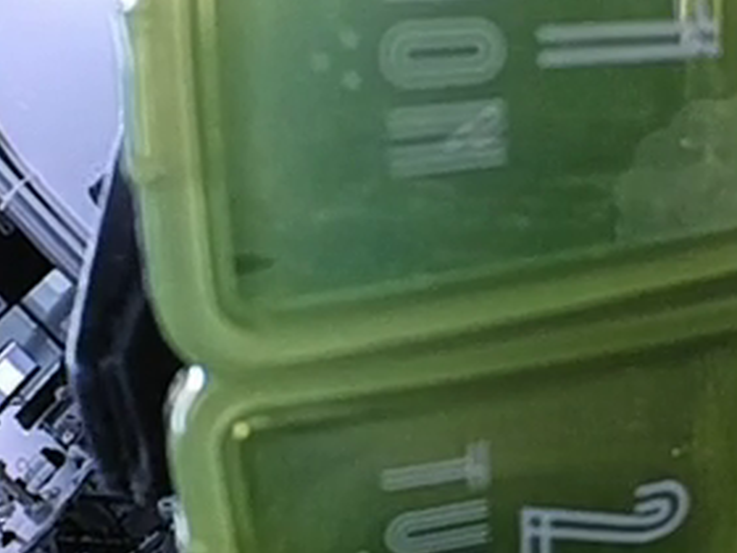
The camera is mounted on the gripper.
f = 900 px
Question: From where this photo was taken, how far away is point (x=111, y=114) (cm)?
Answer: 69 cm

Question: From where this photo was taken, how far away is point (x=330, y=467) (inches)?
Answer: 3 in

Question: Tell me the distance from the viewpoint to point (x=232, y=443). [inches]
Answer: 3 in

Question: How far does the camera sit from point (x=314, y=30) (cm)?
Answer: 6 cm

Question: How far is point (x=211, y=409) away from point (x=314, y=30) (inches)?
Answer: 1 in

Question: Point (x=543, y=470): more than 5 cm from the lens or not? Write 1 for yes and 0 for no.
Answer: 1

